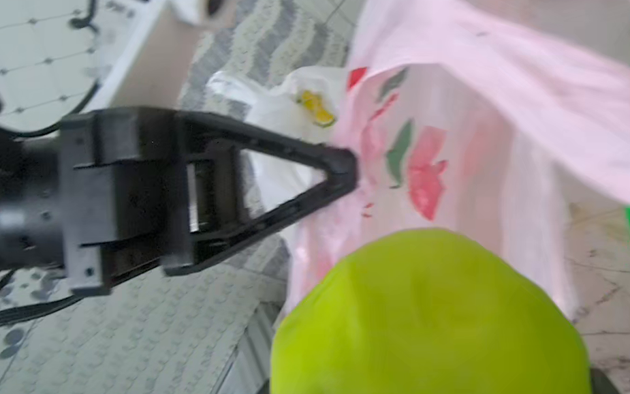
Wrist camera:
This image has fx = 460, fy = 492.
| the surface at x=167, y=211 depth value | 21.5 centimetres |
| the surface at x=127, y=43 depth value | 21.2 centimetres |
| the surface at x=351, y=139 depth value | 21.6 centimetres |
